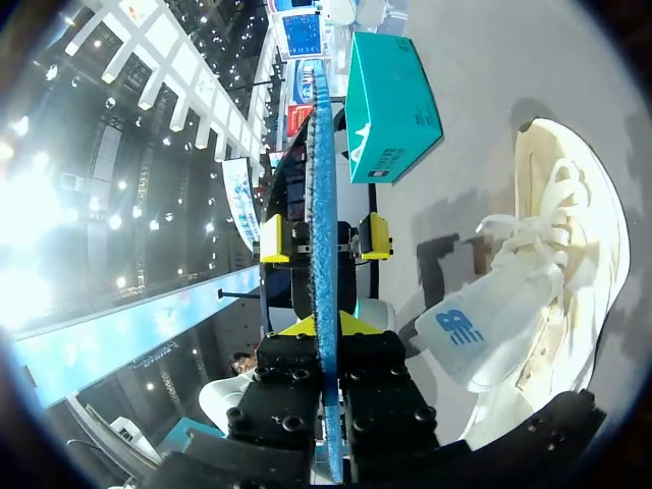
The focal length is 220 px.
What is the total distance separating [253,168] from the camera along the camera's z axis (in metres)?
6.974

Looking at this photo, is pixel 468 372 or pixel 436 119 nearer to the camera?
pixel 468 372

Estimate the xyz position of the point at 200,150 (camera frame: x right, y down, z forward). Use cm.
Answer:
(-400.0, -259.6, 541.3)

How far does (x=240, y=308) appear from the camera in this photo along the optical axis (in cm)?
626.6

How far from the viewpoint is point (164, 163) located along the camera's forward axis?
162.38 inches

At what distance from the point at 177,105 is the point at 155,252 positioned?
3975mm

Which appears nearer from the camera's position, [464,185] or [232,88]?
[464,185]

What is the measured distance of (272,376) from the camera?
0.065 m

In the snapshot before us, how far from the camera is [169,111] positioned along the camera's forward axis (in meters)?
3.836

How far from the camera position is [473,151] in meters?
0.248

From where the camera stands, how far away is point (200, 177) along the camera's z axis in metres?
5.547

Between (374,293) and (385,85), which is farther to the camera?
(374,293)

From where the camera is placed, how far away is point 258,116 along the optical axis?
7121 mm

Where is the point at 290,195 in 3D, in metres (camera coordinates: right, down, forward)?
(-0.529, -0.530, 2.828)

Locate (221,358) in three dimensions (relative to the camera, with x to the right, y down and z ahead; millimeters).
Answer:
(-3722, 4224, 5836)

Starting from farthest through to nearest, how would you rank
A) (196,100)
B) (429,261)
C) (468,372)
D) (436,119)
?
(196,100) > (429,261) > (436,119) > (468,372)

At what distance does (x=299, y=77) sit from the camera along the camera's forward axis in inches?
256.32

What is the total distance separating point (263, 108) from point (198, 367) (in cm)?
935.6

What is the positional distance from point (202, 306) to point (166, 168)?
3978 mm

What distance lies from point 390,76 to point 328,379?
461 mm

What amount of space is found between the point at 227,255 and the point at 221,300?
1.565m

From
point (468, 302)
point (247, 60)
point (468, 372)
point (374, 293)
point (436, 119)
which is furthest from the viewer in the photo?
point (247, 60)

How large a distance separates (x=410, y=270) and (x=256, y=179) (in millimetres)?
7156
